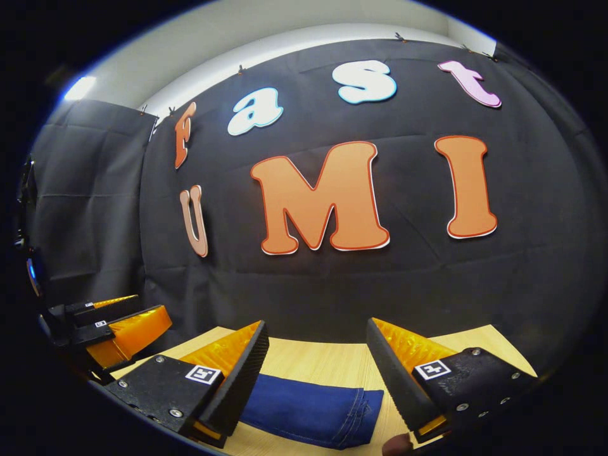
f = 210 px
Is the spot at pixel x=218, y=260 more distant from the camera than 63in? no
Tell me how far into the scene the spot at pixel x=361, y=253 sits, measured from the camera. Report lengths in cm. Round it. I'd say 48cm.
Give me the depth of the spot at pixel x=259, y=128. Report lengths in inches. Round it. The spot at pixel x=259, y=128 sits about 21in away.
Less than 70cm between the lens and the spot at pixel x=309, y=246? yes
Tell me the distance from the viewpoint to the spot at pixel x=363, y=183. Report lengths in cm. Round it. I'd estimate 45cm.
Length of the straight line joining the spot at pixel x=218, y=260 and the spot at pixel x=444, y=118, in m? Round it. It comes to 0.86m.
